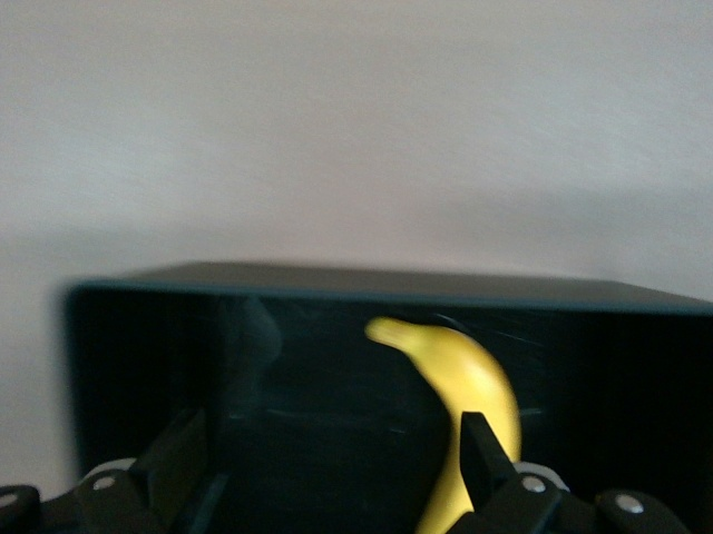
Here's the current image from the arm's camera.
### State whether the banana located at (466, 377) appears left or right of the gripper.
The banana located at (466, 377)? right.

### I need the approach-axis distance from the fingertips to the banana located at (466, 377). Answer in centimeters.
The banana located at (466, 377): 9.3 centimeters.

